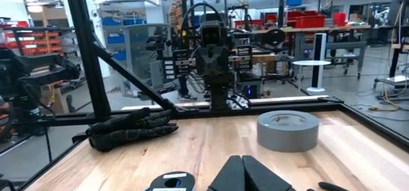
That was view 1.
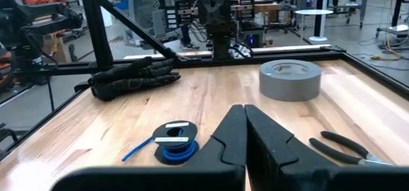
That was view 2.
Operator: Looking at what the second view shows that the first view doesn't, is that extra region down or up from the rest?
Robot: down
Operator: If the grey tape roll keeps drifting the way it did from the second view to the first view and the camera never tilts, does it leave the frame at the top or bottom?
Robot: bottom
